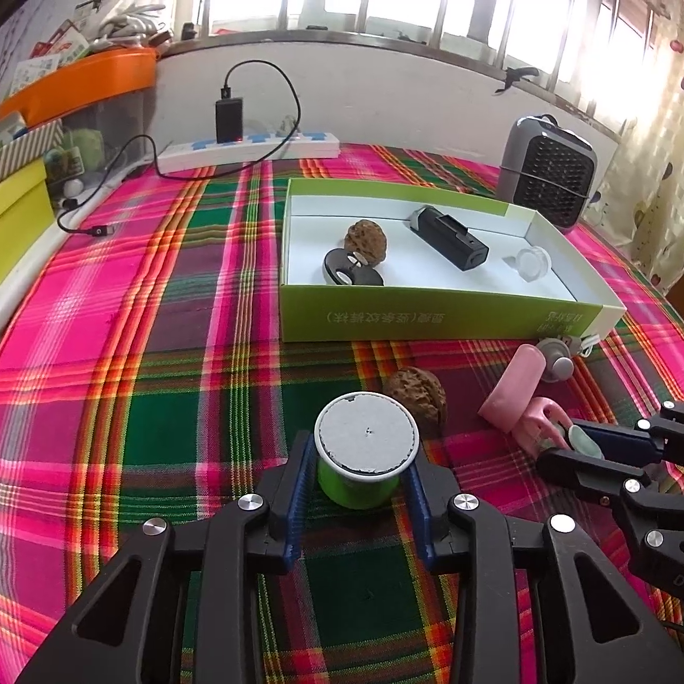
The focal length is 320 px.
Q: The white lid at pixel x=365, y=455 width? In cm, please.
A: 3.4 cm.
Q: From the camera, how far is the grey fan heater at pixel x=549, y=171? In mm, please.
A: 265 mm.
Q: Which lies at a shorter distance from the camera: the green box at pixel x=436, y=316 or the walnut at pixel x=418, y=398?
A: The walnut.
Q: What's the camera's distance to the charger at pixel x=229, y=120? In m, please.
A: 0.322 m.
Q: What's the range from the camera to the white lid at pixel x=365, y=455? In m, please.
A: 0.096 m.
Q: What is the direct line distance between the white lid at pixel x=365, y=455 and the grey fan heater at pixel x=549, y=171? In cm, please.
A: 35.5 cm.
